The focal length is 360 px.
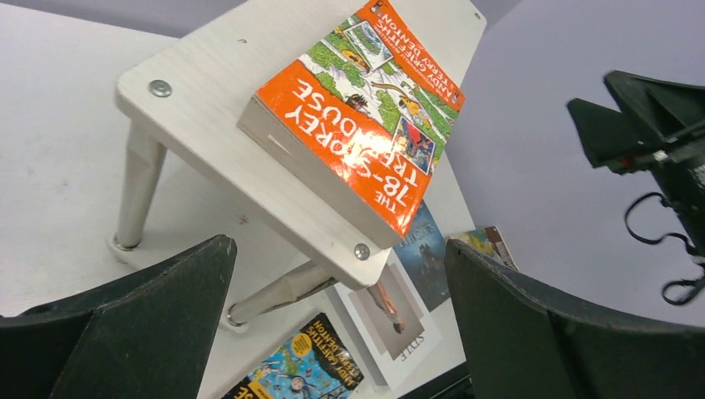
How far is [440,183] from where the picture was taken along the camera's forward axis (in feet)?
2.966

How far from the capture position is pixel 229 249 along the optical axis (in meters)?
0.144

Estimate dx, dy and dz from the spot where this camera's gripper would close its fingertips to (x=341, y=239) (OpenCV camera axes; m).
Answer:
(-0.001, 0.007, 0.090)

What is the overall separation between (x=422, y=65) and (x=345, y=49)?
9.1cm

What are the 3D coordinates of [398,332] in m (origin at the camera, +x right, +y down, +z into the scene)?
(0.082, 0.219, 0.609)

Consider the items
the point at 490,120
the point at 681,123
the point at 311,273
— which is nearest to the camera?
the point at 311,273

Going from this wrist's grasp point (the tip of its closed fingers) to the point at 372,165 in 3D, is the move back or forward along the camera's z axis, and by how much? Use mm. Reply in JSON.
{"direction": "forward", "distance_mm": 94}

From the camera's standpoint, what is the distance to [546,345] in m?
0.072

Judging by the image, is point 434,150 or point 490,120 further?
point 490,120

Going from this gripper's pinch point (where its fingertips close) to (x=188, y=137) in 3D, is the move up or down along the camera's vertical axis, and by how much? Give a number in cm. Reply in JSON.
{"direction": "up", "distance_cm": 5.5}

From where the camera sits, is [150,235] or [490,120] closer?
[150,235]

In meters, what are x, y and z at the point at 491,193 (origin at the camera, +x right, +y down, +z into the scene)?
(0.368, -0.028, 0.935)

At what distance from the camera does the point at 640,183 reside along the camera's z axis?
0.685 m

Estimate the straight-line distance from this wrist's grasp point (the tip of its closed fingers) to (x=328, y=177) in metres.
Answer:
0.084

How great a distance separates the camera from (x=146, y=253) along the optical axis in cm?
42.9

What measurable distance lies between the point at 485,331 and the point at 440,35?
0.417 metres

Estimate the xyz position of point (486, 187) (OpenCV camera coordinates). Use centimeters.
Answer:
(35.9, -4.4, 94.6)

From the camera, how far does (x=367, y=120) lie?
0.258m

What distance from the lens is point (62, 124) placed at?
1.611 feet

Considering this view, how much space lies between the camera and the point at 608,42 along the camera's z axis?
2.329 feet

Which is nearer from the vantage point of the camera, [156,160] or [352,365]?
[156,160]

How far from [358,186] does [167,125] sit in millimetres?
117

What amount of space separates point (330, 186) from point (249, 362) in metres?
0.380

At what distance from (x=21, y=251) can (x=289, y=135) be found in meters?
0.415

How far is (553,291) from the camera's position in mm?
91

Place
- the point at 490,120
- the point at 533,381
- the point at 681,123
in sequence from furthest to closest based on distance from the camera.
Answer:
the point at 490,120
the point at 681,123
the point at 533,381

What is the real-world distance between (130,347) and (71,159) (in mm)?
525
